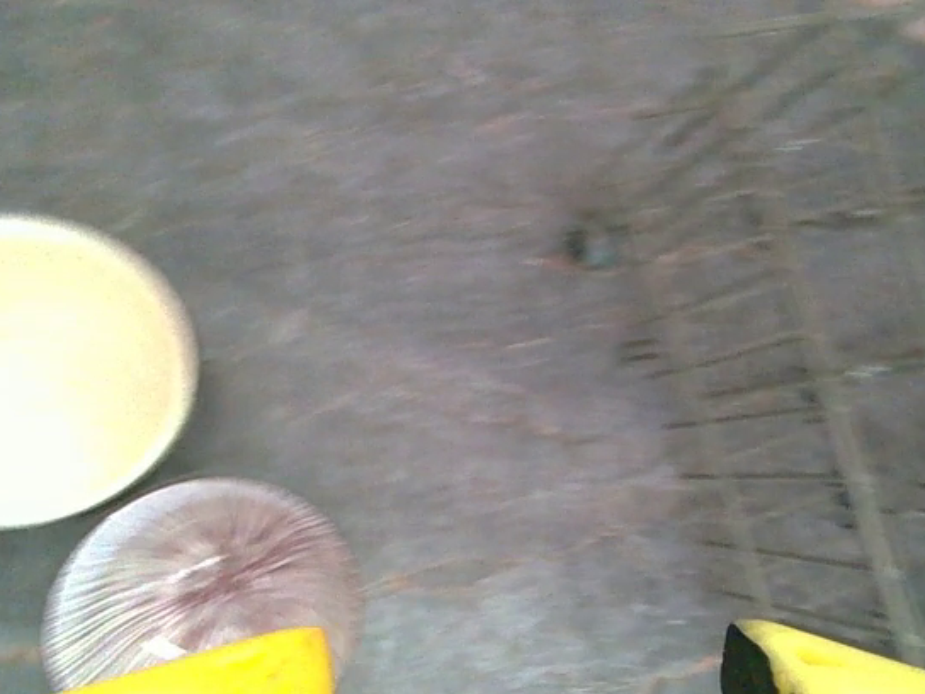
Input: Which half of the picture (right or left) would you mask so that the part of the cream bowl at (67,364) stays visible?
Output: Right.
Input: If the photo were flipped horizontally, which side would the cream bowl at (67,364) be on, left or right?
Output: Right.
